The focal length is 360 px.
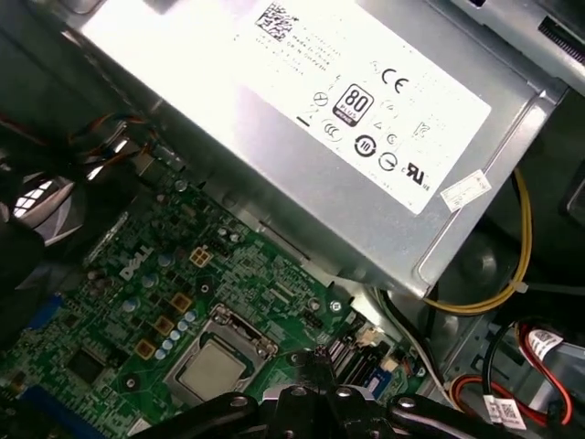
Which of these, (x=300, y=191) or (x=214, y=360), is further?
(x=214, y=360)

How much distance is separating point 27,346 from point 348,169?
24.0cm

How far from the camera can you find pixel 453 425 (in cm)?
9.5

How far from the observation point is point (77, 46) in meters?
0.12

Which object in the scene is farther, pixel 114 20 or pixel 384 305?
pixel 384 305

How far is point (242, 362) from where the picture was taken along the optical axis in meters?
0.23

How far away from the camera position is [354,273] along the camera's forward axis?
0.16 m

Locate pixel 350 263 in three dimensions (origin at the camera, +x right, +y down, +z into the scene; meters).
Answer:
(0.022, 0.015, 0.140)

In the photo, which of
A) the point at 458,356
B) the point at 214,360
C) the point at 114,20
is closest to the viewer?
the point at 114,20

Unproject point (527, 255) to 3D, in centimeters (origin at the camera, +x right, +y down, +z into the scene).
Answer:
(11.7, 1.6, 17.8)

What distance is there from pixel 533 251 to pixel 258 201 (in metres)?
0.21

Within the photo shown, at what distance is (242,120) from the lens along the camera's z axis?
107 millimetres

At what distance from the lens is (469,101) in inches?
4.44

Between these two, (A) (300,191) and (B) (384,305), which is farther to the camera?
(B) (384,305)

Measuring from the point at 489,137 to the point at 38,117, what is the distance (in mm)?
172

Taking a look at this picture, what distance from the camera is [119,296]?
235mm

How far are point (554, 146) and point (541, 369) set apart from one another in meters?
0.12

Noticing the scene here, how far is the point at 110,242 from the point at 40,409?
0.10 meters

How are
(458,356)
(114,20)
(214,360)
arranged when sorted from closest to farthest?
(114,20), (214,360), (458,356)

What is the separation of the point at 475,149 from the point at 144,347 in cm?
21.5

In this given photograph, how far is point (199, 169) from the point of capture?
0.767ft

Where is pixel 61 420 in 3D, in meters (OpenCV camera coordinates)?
(-0.140, 0.119, 0.216)

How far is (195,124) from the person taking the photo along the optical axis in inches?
4.20
